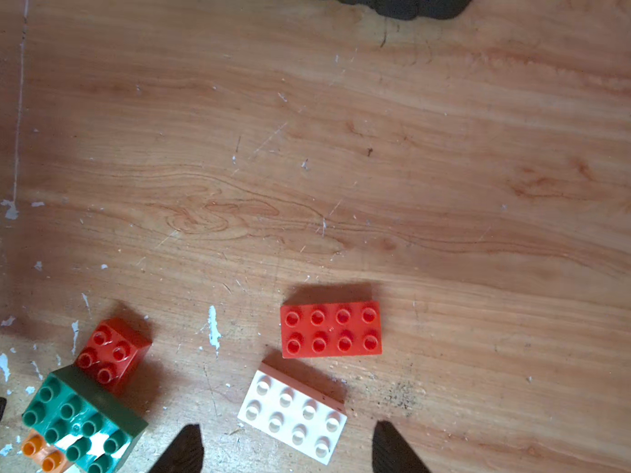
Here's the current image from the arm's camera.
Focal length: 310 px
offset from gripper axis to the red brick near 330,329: 0.025 m right; 0.034 m down
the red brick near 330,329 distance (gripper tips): 0.106 m
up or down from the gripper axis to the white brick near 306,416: down
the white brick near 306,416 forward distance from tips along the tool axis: 0.070 m
